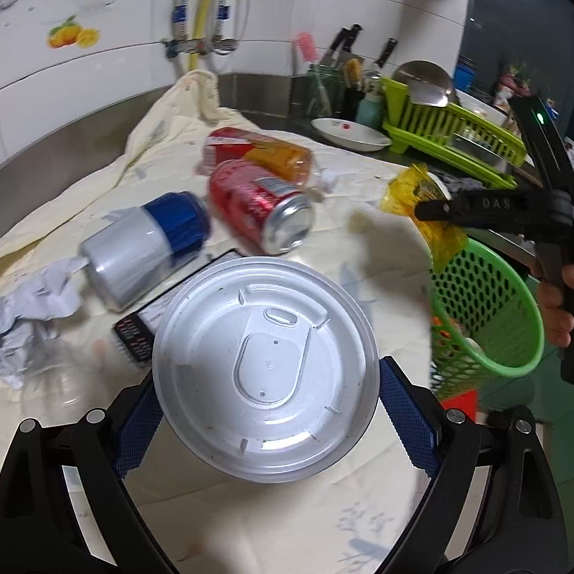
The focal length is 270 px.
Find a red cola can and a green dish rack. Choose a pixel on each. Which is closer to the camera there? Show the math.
Red cola can: pixel (263, 206), depth ≈ 22.4 cm
Green dish rack: pixel (424, 128), depth ≈ 48.4 cm
Depths: 22.4 < 48.4
Closer to the camera: red cola can
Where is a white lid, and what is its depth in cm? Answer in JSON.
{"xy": [268, 367], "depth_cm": 11.1}
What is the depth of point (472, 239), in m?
0.399
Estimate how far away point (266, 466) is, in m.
0.088
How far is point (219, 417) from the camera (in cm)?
9.8
